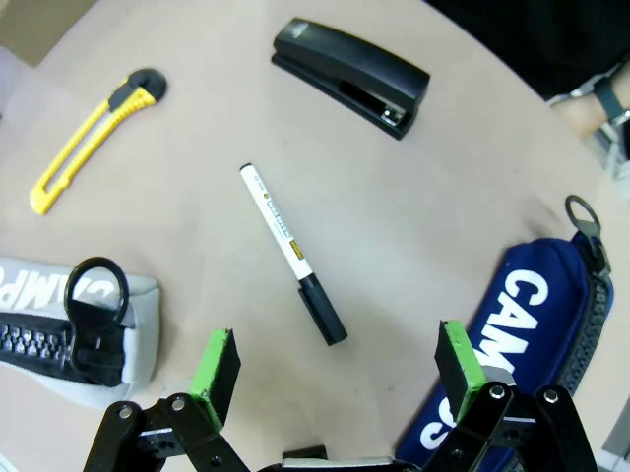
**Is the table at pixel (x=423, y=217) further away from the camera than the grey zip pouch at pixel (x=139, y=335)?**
Yes.

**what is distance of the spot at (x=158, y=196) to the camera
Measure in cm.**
Approximately 23.8 centimetres.

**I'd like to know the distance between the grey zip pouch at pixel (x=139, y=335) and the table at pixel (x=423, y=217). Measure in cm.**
Approximately 20.8 centimetres.

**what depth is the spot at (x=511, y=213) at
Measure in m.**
Approximately 0.270 metres.

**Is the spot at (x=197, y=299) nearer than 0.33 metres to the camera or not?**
Yes.

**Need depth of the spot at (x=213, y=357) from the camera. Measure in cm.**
Approximately 12.5 centimetres.

